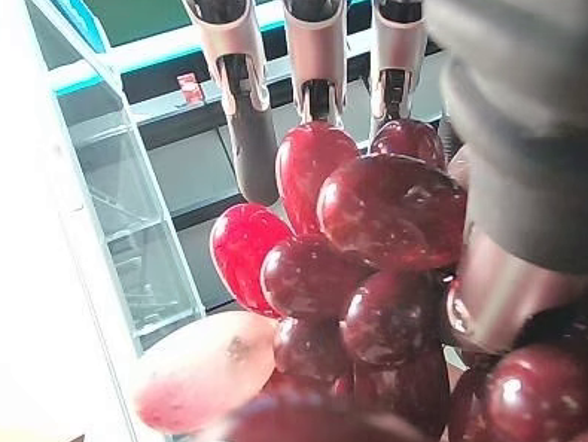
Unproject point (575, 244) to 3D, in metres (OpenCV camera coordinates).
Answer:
(0.041, 0.004, 0.064)

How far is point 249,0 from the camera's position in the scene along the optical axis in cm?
12.6

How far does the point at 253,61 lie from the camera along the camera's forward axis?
0.143m

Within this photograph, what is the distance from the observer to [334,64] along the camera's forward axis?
15.3 cm

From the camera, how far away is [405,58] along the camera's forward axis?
15.3 centimetres

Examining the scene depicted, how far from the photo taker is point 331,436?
8.2 centimetres

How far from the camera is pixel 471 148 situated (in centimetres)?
6.9

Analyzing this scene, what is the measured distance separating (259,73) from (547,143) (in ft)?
0.346

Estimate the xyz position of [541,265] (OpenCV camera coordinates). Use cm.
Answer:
(3.8, 0.7, 6.7)

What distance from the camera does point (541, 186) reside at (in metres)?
0.061

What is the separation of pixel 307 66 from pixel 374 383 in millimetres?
102

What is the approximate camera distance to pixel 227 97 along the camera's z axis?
14.5 centimetres

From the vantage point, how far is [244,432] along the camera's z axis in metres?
0.082

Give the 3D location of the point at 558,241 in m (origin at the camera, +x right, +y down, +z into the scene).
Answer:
(0.039, 0.003, 0.064)
